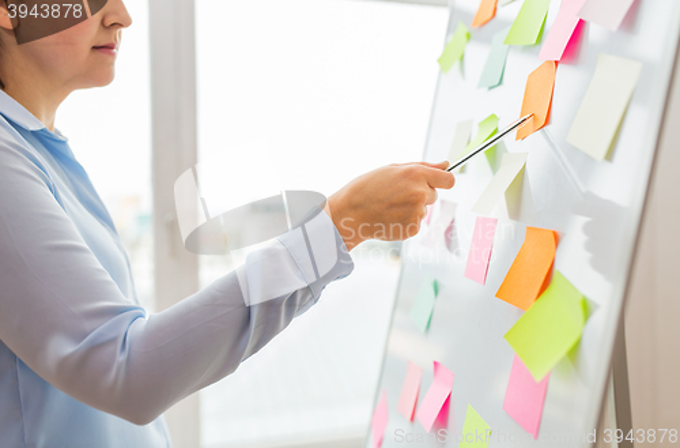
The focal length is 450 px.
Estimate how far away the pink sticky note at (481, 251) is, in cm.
55.6
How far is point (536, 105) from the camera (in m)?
0.487
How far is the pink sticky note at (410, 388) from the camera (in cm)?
67.6
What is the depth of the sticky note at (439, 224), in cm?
68.3
